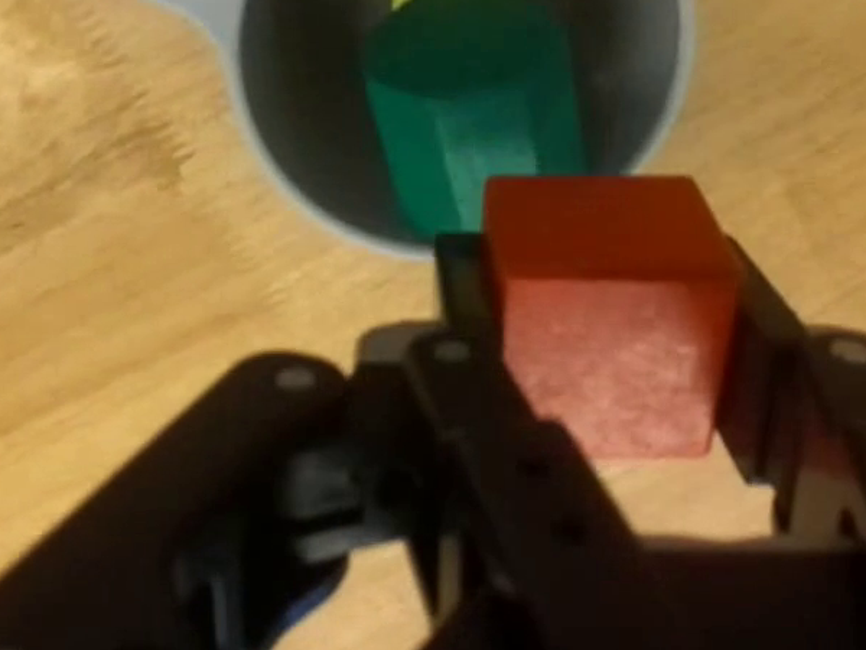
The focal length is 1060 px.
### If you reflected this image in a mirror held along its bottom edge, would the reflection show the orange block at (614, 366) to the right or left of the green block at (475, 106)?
right

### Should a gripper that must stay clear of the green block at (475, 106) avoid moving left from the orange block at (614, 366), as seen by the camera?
yes

